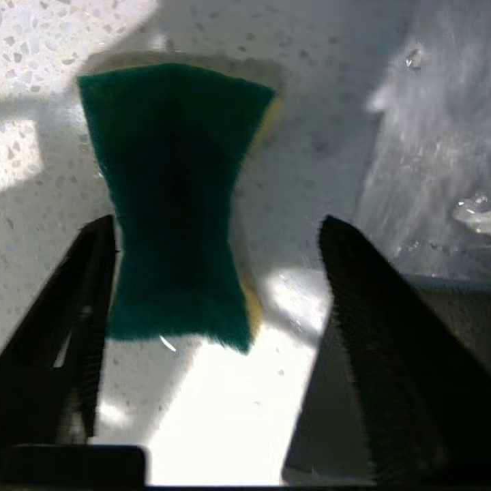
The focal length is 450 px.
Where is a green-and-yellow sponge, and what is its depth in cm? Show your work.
Location: (174, 198)
Edges: (152, 338), (178, 63)
Apparent size = sqrt((178 - 152)**2 + (338 - 63)**2) = 276 px
Actual size ~ 9.2 cm
Distance from the camera = focal length * actual size / apparent size = 450 * 9.2 / 276 = 15.0 cm
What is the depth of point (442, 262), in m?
0.378
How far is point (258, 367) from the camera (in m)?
0.183
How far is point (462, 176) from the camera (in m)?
0.344
